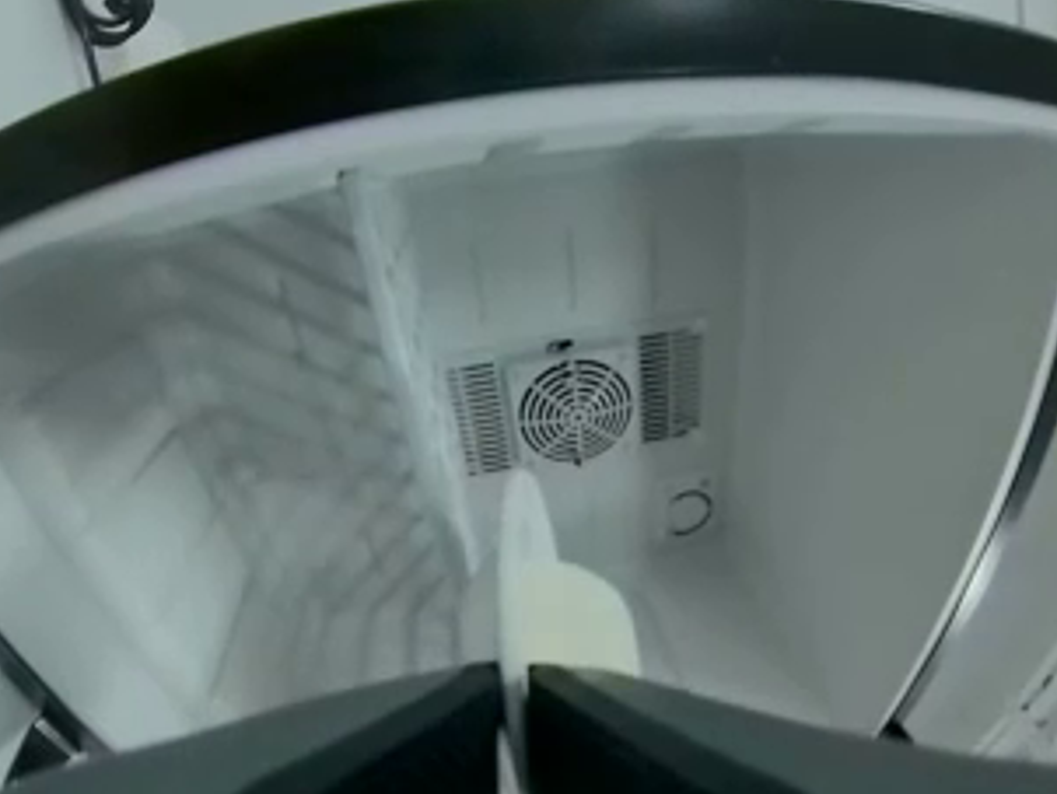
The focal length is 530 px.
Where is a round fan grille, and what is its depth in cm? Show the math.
Position in the image: (572, 410)
Edge pixels: (523, 436), (627, 385)
Size in pixels = √((627 - 523)² + (436 - 385)²) = 116 px
Physical size ≈ 7.9 cm
Distance = focal length × physical size / size in pixels = 530 × 7.9 / 116 = 36.1 cm
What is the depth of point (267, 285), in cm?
30.1
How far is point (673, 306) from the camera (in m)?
0.344
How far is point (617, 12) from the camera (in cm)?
9.0
